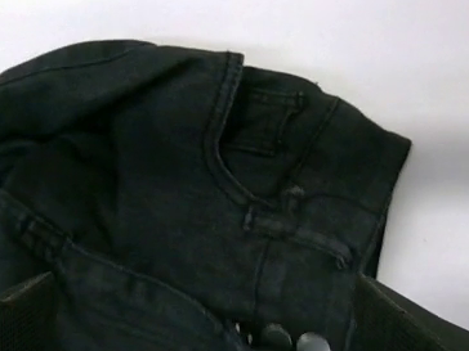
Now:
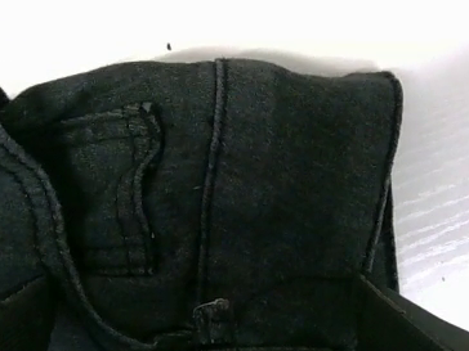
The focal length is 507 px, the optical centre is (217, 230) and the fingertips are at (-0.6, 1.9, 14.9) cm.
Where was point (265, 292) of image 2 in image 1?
[324, 196]
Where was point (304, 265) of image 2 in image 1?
[350, 195]
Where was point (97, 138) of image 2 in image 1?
[267, 102]
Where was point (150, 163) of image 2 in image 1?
[294, 112]
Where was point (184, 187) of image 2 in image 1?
[305, 129]
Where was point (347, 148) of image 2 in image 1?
[383, 153]
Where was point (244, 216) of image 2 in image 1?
[327, 156]
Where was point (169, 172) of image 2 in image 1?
[302, 119]
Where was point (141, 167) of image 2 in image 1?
[290, 112]
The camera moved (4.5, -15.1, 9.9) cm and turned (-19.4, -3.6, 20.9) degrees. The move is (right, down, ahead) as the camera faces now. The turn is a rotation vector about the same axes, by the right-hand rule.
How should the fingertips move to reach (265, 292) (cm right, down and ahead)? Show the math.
Same point in image 1: (324, 196)
Lens distortion: small
Corrected for the turn = (324, 196) rotated by (19.4, 3.6, -20.9) degrees = (315, -34)
Shift in y = -34 - 292 = -326 px
Pixels from centre = -34 - 230 = -264 px
Depth = (focal length × move down - pixels from centre × move ahead) / shift = (507 × (-15.1) - (-264) × 9.9) / (-326) = (-7655.7 - (-2613.6)) / (-326) = -5042.1 / (-326) = 15.5 cm
Right of the camera = (x - centre x) × depth / focal length = (265 - 217) × 15.5 / 507 = 1.5 cm
Down from the camera = (y - centre y) × depth / focal length = (292 - 230) × 15.5 / 507 = 1.9 cm
From the fingertips = (right, down, depth) - fingertips = (1.5, 1.9, 15.5) - (-0.6, 1.9, 14.9) = (2.1, 0.0, 0.6) cm
If I closed now, would that point be between the fingertips? maybe
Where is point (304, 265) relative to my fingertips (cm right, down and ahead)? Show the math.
Same point in image 1: (350, 195)
Lens distortion: small
Corrected for the turn = (350, 195) rotated by (19.4, 3.6, -20.9) degrees = (342, -47)
Shift in y = -47 - 265 = -312 px
Pixels from centre = -47 - 230 = -277 px
Depth = (focal length × move down - pixels from centre × move ahead) / shift = (507 × (-15.1) - (-277) × 9.9) / (-312) = (-7655.7 - (-2742.3)) / (-312) = -4913.4 / (-312) = 15.7 cm
Right of the camera = (x - centre x) × depth / focal length = (304 - 217) × 15.7 / 507 = 2.7 cm
Down from the camera = (y - centre y) × depth / focal length = (265 - 230) × 15.7 / 507 = 1.1 cm
From the fingertips = (right, down, depth) - fingertips = (2.7, 1.1, 15.7) - (-0.6, 1.9, 14.9) = (3.3, -0.8, 0.8) cm
If I closed now, would that point be between the fingertips? maybe
